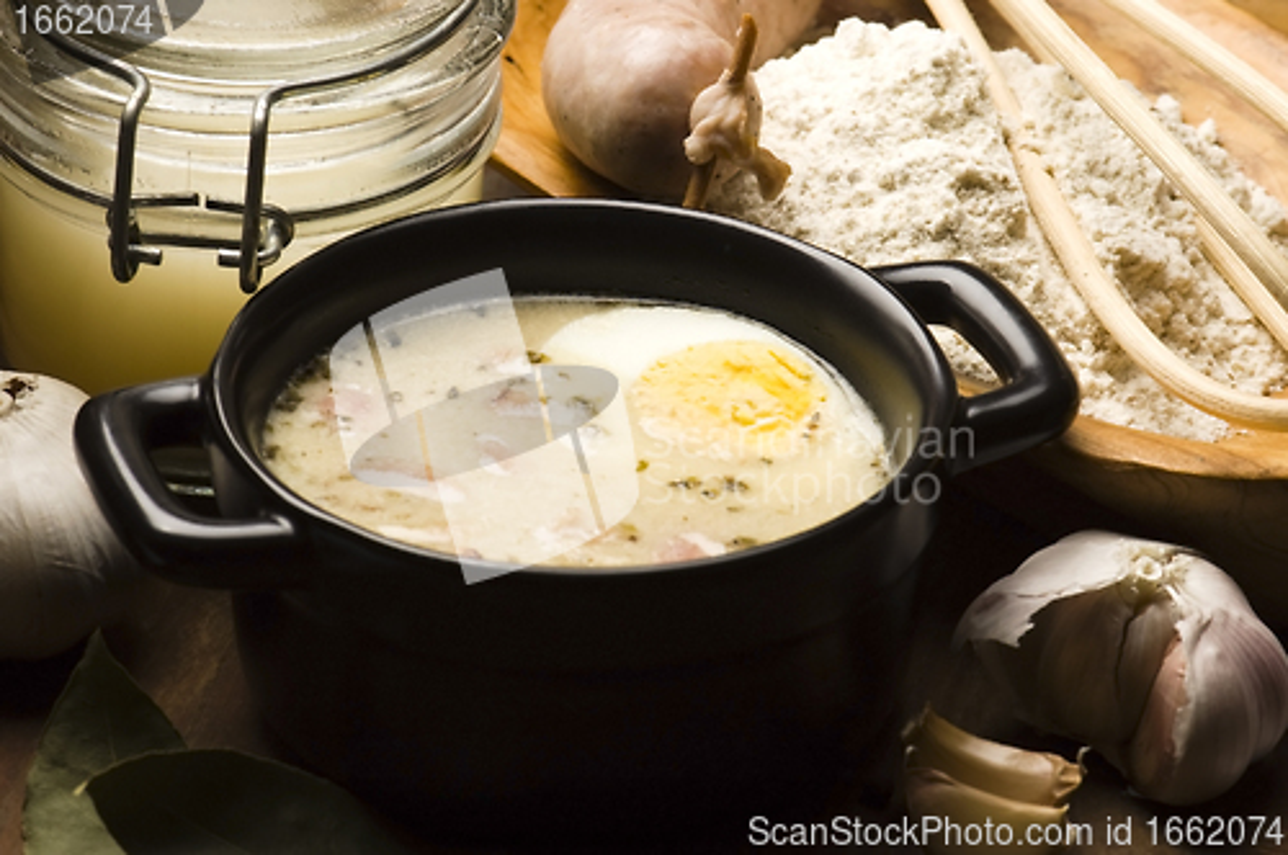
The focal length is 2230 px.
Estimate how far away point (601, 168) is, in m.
0.468
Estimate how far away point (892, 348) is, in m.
0.365
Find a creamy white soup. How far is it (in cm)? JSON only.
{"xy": [578, 433], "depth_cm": 36.6}
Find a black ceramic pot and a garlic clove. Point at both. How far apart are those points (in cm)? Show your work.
Black ceramic pot: pixel (580, 642), depth: about 31.4 cm
Garlic clove: pixel (990, 763), depth: about 35.4 cm
Difference in the image plane: about 6.8 cm
Depth difference = 35.4 - 31.4 = 4.0 cm
Straight-line distance = sqrt(difference in the image plane^2 + depth difference^2) = sqrt(6.8^2 + 4.0^2) = 7.9 cm
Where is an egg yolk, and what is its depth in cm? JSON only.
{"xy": [727, 390], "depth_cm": 37.9}
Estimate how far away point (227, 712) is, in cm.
37.1
